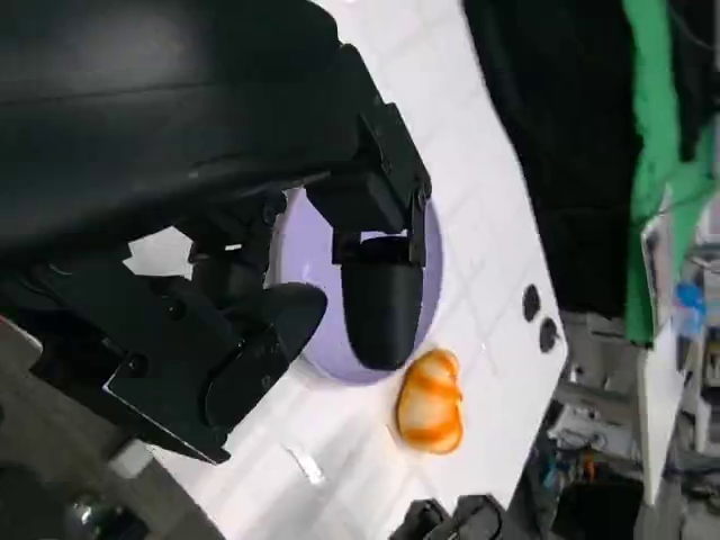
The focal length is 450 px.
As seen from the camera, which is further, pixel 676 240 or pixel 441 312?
pixel 676 240

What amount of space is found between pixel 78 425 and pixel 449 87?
0.824 metres

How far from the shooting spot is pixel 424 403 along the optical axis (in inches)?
17.14

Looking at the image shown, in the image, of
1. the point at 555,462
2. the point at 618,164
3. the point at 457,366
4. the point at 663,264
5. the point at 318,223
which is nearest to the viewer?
the point at 318,223

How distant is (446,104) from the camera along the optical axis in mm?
498

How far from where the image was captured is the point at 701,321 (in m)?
1.239

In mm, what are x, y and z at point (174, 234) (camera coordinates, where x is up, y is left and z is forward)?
(24, 120, 278)

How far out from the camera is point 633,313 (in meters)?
0.926

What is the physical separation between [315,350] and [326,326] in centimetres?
2.4

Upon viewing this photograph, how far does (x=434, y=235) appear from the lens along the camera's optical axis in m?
0.440

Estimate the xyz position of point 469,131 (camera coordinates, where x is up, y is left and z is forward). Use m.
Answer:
(0.172, -0.126, 0.537)

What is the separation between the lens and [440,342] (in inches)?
19.72

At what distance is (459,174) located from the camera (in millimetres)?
522

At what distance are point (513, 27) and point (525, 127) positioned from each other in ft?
0.612

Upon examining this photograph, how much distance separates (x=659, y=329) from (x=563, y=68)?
0.586m

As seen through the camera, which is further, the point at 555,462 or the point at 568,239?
the point at 555,462

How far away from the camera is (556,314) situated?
0.762m

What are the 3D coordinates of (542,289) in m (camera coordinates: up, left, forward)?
(-0.029, -0.285, 0.714)

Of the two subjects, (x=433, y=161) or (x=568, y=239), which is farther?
(x=568, y=239)

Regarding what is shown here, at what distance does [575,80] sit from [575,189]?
0.212m

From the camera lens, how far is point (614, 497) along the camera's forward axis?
231.7 centimetres

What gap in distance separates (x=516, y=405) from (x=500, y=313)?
0.504 ft

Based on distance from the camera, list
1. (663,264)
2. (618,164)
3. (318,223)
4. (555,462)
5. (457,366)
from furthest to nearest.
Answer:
(555,462) → (663,264) → (618,164) → (457,366) → (318,223)
